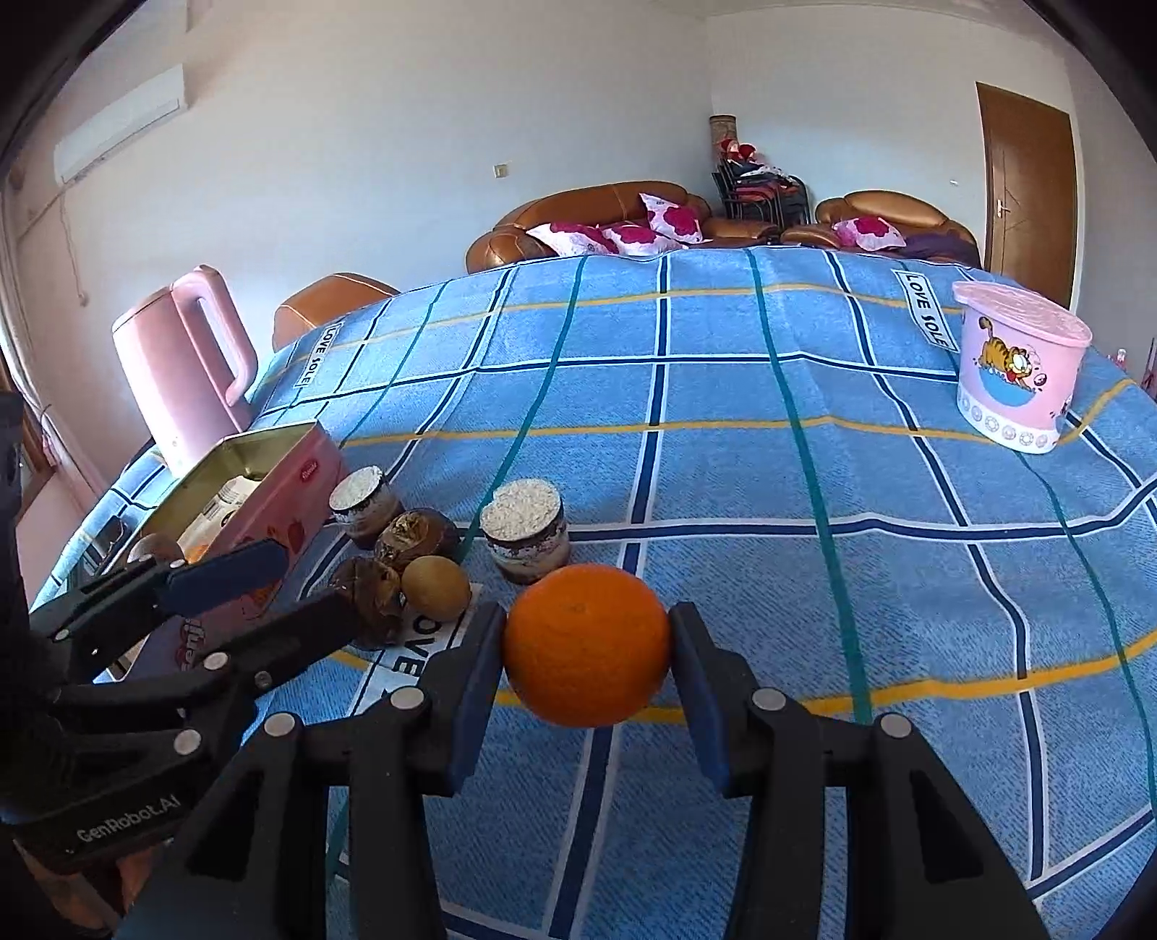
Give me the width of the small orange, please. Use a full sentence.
A grasp on the small orange requires a jaw opening of about 42 mm.

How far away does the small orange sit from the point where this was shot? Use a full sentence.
The camera sees the small orange at a depth of 101 mm.

